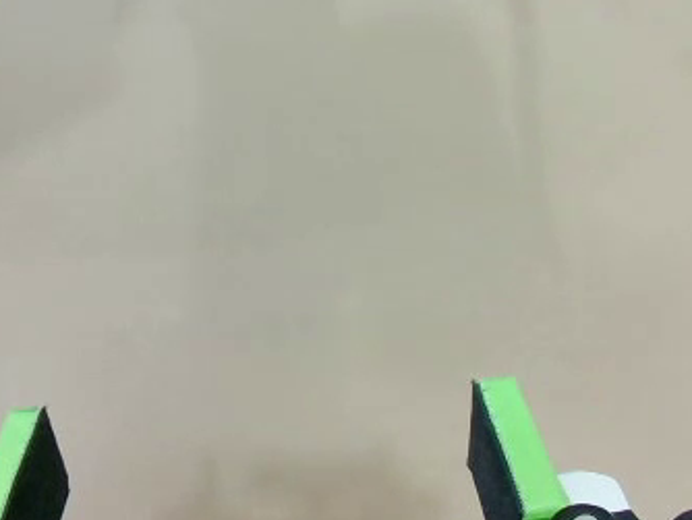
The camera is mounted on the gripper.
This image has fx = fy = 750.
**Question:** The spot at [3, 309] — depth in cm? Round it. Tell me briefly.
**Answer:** Roughly 49 centimeters from the viewpoint.

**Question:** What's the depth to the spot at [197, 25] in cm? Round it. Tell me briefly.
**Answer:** The depth is 54 centimeters.

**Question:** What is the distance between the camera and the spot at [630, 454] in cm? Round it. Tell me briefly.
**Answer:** Roughly 44 centimeters.

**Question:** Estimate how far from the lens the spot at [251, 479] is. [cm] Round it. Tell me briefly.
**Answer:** The camera is 45 centimeters from the spot at [251, 479].

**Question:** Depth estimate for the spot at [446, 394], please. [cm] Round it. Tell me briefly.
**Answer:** Approximately 46 centimeters.

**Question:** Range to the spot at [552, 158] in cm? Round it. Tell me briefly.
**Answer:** That's 50 centimeters.

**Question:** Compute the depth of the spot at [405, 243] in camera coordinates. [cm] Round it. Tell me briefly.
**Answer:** Roughly 49 centimeters from the viewpoint.

